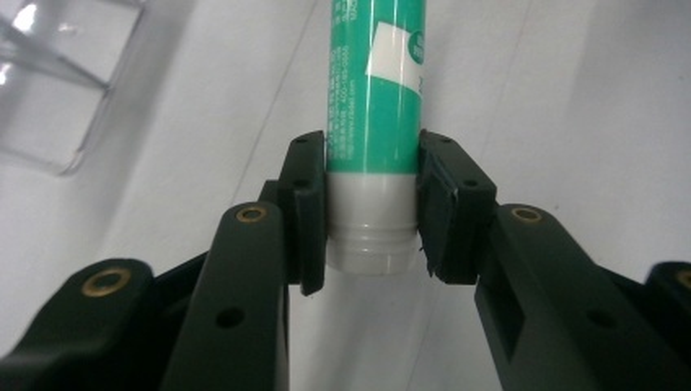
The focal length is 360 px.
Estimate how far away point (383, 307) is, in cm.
14.1
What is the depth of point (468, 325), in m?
0.138
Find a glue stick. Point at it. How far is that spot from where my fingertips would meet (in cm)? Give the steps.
Where the fingertips would meet: pixel (361, 180), depth ≈ 10.8 cm
Glue stick: pixel (377, 26), depth ≈ 7.5 cm
Forward = object depth - fingertip depth = 7.5 - 10.8 = -3.3 cm
Right of the fingertips ≈ 0.2 cm
Down from the fingertips ≈ -3.1 cm
Total distance = √(forward² + right² + down²) = √((-3.3)² + 0.2² + (-3.1)²) = 4.5 cm
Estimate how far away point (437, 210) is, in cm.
7.8
